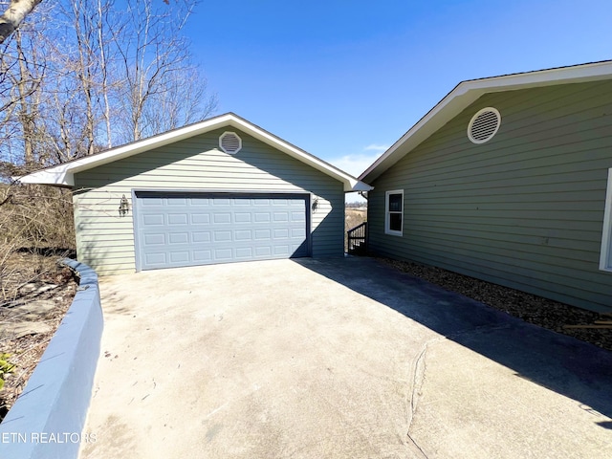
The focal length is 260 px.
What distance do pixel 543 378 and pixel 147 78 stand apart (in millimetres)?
16807

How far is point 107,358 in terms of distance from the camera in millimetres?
3018

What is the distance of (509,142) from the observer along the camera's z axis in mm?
5438

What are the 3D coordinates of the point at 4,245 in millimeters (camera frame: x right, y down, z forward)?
(-3147, 165, 2742)

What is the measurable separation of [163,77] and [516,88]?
14.6 meters

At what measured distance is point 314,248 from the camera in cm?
883

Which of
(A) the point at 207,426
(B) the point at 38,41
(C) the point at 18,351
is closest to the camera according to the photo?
(A) the point at 207,426

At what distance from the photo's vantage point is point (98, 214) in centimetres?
661

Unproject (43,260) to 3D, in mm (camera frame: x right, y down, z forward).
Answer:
(-4711, 558, 4719)

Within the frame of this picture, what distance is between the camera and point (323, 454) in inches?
72.6

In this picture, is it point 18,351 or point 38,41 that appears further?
point 38,41

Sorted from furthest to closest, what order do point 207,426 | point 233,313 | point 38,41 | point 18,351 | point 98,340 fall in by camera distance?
point 38,41 > point 233,313 > point 98,340 > point 18,351 > point 207,426

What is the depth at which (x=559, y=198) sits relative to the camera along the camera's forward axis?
464 centimetres

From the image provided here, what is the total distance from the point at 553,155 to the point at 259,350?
5928 millimetres

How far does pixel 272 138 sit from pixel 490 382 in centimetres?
711

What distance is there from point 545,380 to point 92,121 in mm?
14685

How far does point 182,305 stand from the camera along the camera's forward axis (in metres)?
4.64

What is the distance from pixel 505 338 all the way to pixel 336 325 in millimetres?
2254

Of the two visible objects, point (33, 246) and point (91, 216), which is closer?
point (33, 246)

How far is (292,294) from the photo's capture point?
5227 mm

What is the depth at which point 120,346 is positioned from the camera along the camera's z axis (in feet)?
10.7

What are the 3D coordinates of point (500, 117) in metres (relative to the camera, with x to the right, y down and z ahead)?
(4.15, -2.39, 5.60)
